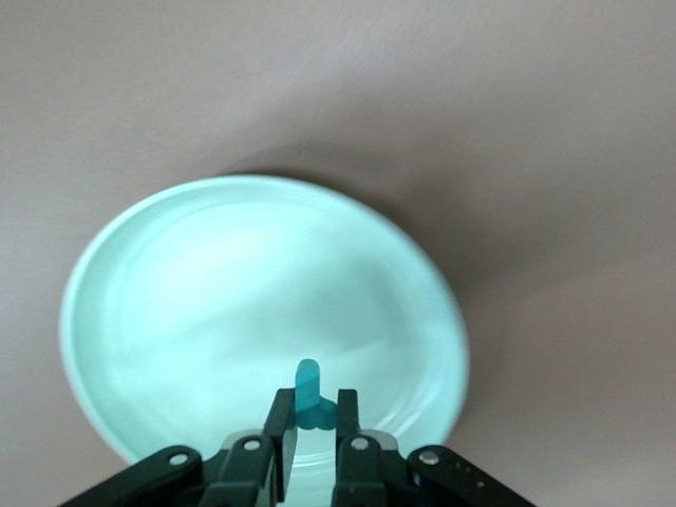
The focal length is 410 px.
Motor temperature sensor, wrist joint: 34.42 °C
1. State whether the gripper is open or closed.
Partly closed, around an object
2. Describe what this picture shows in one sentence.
A black gripper holds a small teal Y-shaped piece above a mint-green plate on a plain greyish-brown surface.
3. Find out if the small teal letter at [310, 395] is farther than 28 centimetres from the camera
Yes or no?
no
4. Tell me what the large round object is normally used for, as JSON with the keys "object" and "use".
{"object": "plate", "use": "serving or holding food"}
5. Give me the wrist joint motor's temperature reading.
34.42 °C
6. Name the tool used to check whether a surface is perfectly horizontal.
A spirit level
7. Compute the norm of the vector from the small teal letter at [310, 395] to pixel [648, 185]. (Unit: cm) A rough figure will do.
~18 centimetres
